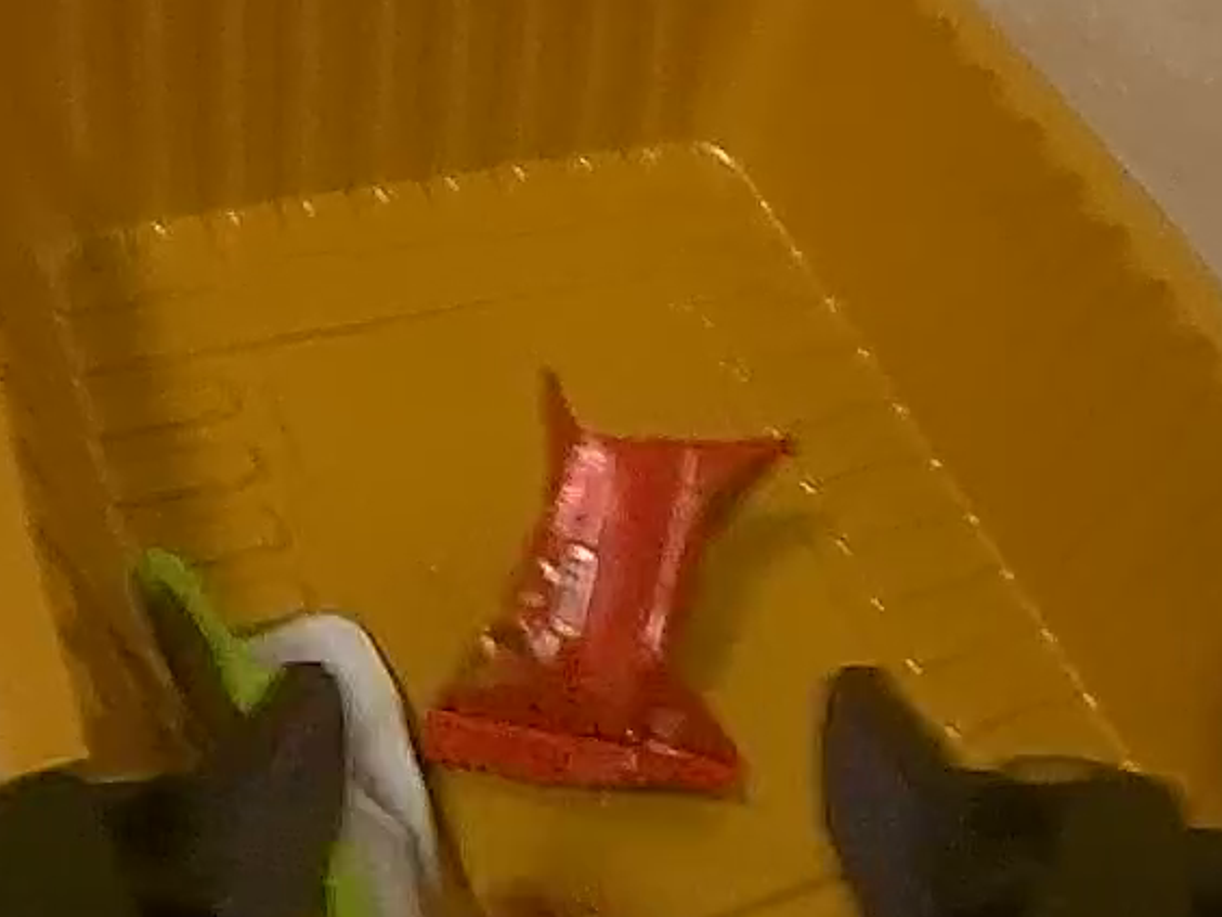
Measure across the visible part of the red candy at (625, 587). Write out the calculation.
True size ~ 5.8 cm
Edges: (573, 784), (664, 440)
Size in the image = sqrt((664 - 573)**2 + (784 - 440)**2) = 356 px
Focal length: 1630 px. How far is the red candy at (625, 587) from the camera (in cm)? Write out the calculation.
Distance = focal length * true size / size in the image = 1630 * 5.8 / 356 = 26.6 cm
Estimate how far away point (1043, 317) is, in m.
0.305
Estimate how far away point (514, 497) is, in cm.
30.3
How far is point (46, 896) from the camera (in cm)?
8.3
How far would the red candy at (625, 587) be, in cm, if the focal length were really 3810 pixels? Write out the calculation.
Distance = focal length * true size / size in the image = 3810 * 5.8 / 356 = 62.1 cm
